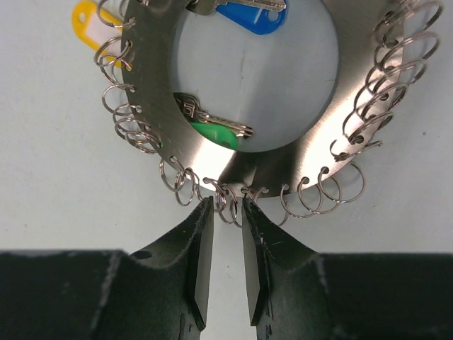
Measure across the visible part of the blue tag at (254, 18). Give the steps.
Physical size ≈ 2.9 cm
Endpoints: (226, 16), (283, 22)
Size in pixels = √((283 - 226)² + (22 - 16)²) = 57 px
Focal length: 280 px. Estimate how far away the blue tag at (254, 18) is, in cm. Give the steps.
Depth = focal length × physical size / size in pixels = 280 × 2.9 / 57 = 14.2 cm
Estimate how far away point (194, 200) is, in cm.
17.5
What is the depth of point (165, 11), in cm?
14.5
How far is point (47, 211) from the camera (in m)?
0.21
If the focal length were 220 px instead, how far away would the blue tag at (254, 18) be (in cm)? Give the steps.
Depth = focal length × physical size / size in pixels = 220 × 2.9 / 57 = 11.2 cm
